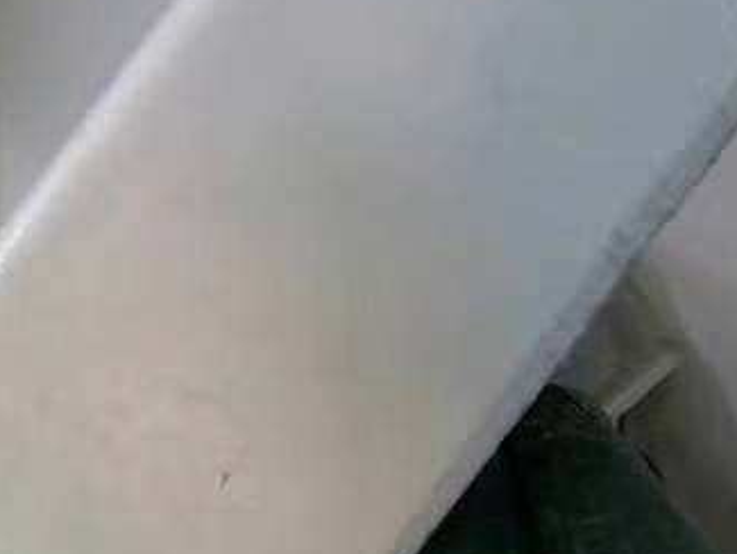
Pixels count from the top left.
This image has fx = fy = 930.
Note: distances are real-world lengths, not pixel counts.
est. distance the spot at pixel <452, 53> to the spot at pixel <493, 42>: 0.3 cm
range to the spot at pixel <452, 53>: 7.1 cm
range to the spot at pixel <493, 42>: 7.1 cm
the spot at pixel <17, 271> camera depth: 7.5 cm
the spot at pixel <316, 511> z-depth: 7.0 cm
the spot at pixel <121, 409> camera distance: 7.5 cm
